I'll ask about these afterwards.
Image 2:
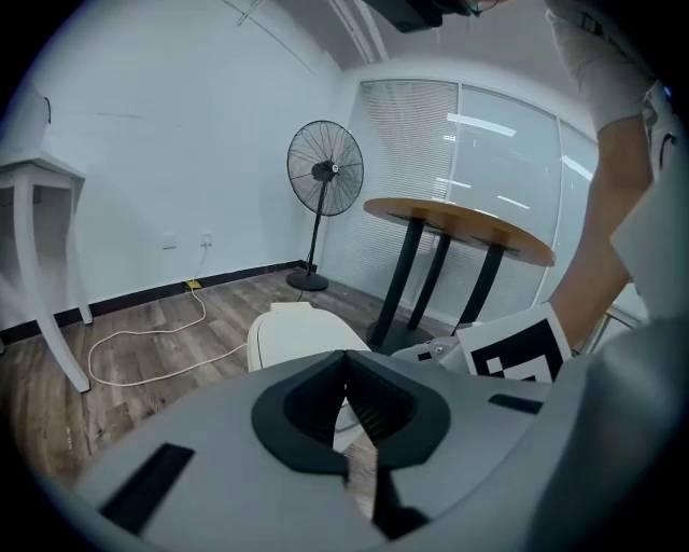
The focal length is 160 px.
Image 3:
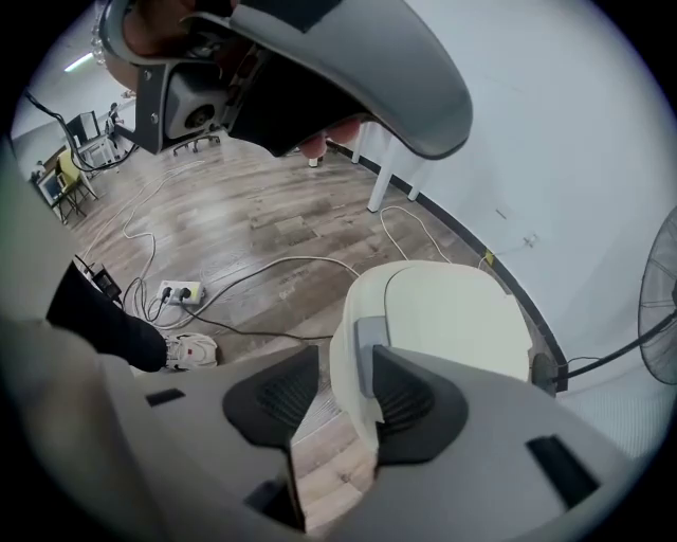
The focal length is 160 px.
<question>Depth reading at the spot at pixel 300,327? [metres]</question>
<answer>0.53</answer>
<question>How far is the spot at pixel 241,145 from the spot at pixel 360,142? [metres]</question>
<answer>1.38</answer>
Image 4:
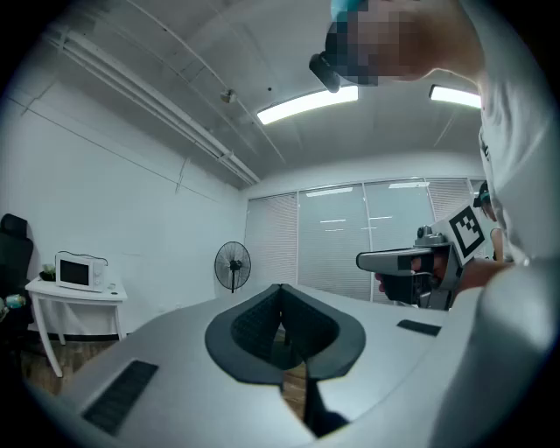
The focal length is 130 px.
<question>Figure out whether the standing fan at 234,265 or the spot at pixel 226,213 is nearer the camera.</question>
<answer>standing fan at 234,265</answer>
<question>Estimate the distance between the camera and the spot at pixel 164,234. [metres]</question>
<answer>1.49</answer>
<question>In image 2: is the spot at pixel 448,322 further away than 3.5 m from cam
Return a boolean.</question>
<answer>False</answer>
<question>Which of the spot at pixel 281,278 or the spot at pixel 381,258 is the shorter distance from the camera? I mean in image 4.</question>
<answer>spot at pixel 381,258</answer>
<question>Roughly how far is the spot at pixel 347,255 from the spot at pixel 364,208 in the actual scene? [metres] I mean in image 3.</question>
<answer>0.45</answer>
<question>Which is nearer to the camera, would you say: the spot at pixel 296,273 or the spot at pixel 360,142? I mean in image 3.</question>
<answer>spot at pixel 296,273</answer>
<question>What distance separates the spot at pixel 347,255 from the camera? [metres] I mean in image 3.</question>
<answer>0.74</answer>
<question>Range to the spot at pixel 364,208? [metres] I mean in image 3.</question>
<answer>1.01</answer>
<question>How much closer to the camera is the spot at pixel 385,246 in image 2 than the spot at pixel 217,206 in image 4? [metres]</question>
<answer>0.87</answer>
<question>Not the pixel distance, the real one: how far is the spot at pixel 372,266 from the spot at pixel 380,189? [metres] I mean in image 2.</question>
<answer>0.80</answer>
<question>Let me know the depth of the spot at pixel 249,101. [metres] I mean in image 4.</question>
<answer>1.78</answer>
